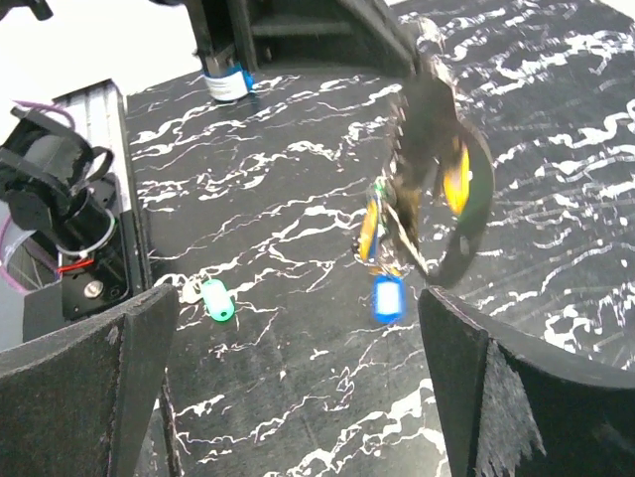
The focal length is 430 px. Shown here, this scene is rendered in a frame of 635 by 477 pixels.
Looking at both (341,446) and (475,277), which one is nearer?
(341,446)

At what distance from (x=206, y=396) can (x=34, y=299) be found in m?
0.232

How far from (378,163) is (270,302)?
0.672 feet

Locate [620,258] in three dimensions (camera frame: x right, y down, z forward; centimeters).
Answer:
(27.1, 1.8, 38.0)

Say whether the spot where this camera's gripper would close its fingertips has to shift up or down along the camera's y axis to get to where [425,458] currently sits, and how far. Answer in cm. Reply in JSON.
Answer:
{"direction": "down", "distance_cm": 14.1}

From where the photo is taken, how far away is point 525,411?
7.5 cm

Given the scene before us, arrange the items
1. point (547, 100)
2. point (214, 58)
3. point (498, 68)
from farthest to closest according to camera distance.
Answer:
point (498, 68)
point (547, 100)
point (214, 58)

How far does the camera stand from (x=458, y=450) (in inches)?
4.32

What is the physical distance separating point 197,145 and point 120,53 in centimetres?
22.2

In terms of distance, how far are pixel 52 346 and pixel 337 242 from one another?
1.158 ft

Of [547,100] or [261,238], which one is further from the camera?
[547,100]

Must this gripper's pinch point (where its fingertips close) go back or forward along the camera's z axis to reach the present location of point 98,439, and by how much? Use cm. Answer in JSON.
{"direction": "back", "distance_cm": 5.6}

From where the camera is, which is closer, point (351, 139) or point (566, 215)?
point (566, 215)

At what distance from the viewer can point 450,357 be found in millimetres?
115

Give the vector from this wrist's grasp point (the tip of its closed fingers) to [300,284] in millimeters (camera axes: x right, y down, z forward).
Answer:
(-9, 25, 263)

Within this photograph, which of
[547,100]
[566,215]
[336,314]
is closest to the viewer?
[336,314]

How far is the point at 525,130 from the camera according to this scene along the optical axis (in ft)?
1.609

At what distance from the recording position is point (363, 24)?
199mm

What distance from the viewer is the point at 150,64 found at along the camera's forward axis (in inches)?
26.07

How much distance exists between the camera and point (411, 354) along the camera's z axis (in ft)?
1.170

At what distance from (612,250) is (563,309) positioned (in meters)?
0.081

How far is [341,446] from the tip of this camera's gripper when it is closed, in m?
0.223

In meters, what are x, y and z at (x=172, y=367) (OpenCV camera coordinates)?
(-0.130, 0.115, 0.382)

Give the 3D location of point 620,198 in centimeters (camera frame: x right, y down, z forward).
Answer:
(29.7, -4.0, 41.7)

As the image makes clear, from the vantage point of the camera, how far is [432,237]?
0.422 meters

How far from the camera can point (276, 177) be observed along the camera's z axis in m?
0.503

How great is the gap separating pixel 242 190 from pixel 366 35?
12.57 inches
